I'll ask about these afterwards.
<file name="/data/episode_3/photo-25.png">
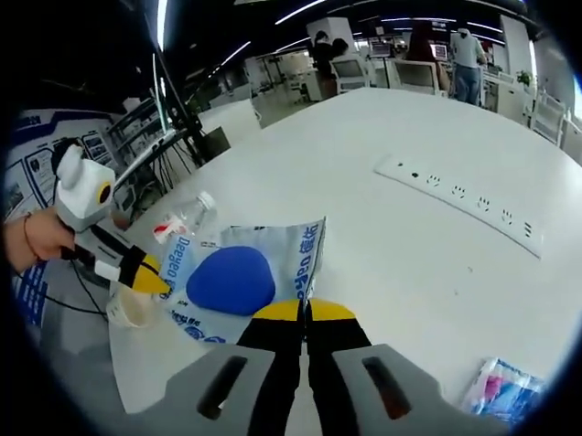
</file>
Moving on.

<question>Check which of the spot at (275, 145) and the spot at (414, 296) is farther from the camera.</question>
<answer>the spot at (275, 145)</answer>
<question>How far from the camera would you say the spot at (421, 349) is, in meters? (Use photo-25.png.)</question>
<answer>roughly 0.100m</answer>
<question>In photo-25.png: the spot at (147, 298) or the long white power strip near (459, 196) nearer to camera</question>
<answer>the long white power strip near (459, 196)</answer>
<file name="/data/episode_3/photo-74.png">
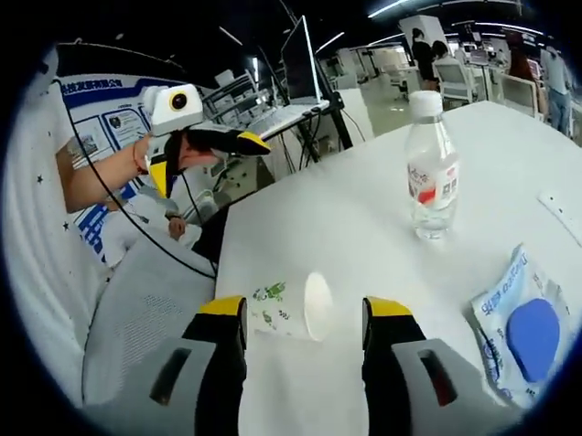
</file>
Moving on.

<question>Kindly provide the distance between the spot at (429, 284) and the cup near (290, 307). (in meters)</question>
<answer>roughly 0.151m</answer>
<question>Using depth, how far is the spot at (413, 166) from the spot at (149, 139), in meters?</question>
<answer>roughly 0.353m</answer>
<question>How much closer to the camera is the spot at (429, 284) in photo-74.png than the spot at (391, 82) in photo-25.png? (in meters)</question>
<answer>2.159m</answer>
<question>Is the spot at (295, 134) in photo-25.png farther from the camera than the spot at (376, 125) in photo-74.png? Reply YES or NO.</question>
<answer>NO</answer>
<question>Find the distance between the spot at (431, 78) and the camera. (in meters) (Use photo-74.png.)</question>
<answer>roughly 1.805m</answer>
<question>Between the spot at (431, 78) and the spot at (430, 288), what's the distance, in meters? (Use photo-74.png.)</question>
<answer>roughly 3.469m</answer>
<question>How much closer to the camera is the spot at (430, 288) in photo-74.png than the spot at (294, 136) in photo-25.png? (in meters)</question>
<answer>0.297m</answer>
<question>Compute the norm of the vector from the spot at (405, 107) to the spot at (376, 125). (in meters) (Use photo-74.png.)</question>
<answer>roughly 1.094m</answer>
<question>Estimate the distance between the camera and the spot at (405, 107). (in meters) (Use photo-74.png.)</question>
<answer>roughly 2.742m</answer>
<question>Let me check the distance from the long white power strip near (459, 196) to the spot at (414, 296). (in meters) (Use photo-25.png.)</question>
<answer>roughly 0.156m</answer>
